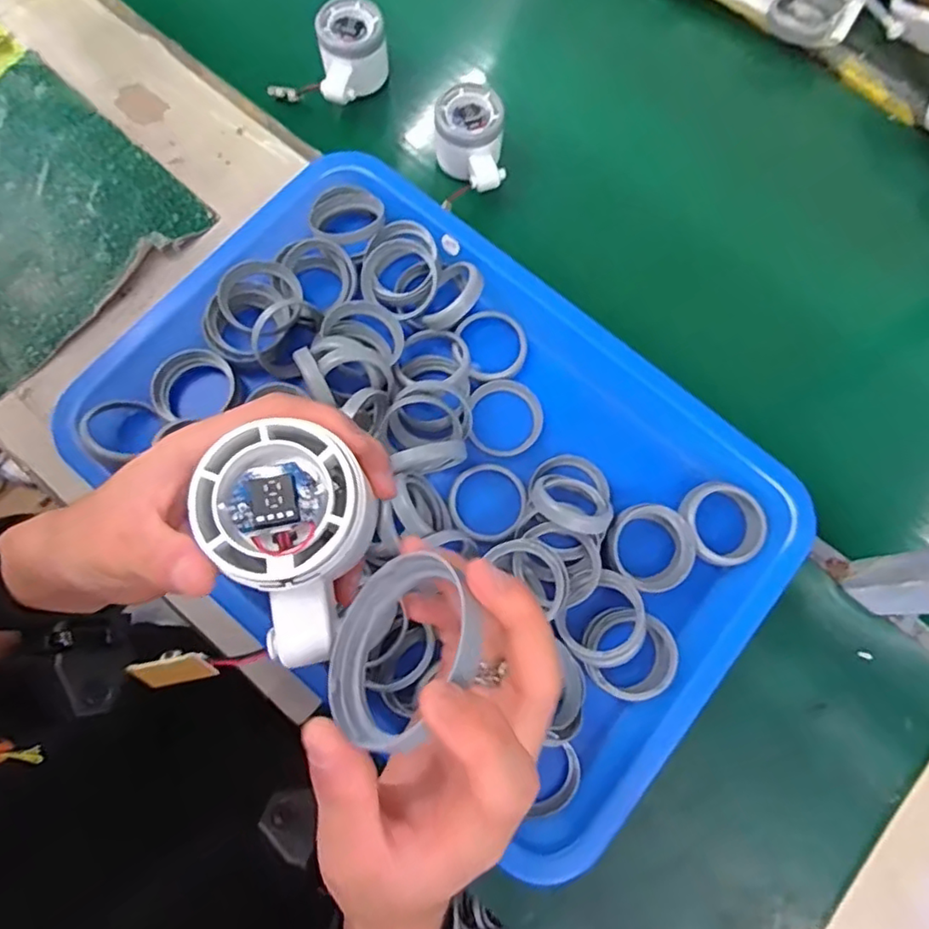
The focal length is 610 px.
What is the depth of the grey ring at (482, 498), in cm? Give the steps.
Opposite edges: (488, 462), (488, 544)
True size ~ 6.0 cm
Size in pixels = 544 - 462 = 82 px
Distance = focal length * true size / size in pixels = 610 * 6.0 / 82 = 44.6 cm
